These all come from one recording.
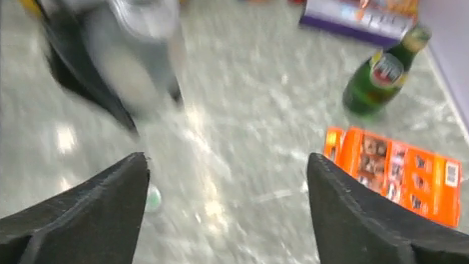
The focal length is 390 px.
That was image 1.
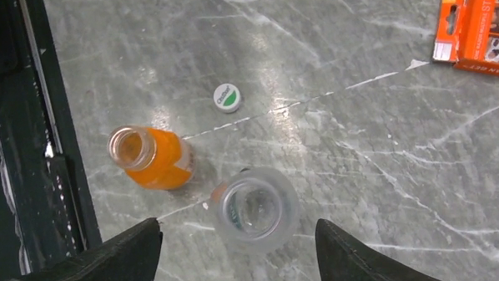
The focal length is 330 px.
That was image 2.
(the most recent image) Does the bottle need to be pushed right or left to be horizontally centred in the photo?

right

